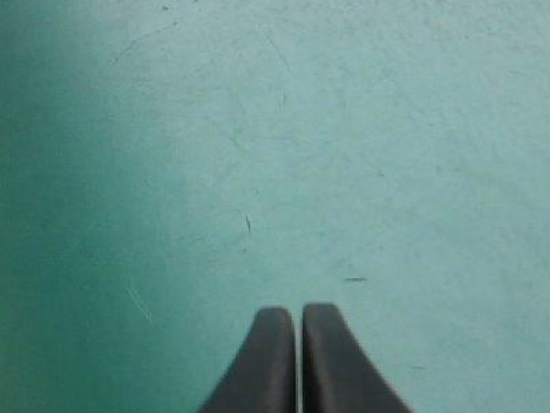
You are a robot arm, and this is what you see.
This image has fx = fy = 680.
Operator: What's the depth to the teal-green cover at <406, 87>?
1: 48.0 cm
2: 32.4 cm
3: 71.3 cm
Robot: 2
Operator: Estimate the real-world distance between the teal-green cover at <406, 87> and the spot at <465, 314>.
1: 11.5 cm
2: 22.0 cm
3: 6.0 cm
Robot: 1
Operator: Who's closer to the camera, the spot at <219, 18> or the spot at <521, 383>?
1: the spot at <521, 383>
2: the spot at <219, 18>
Robot: 1
Operator: How far does the camera sit from the spot at <13, 135>?
1: 32.4 cm
2: 9.5 cm
3: 17.6 cm
4: 5.2 cm
Robot: 1
Operator: What's the additional depth of the spot at <318, 121> compared with the spot at <465, 314>?
1: 2.9 cm
2: 5.0 cm
3: 1.7 cm
4: 1.0 cm
Robot: 2
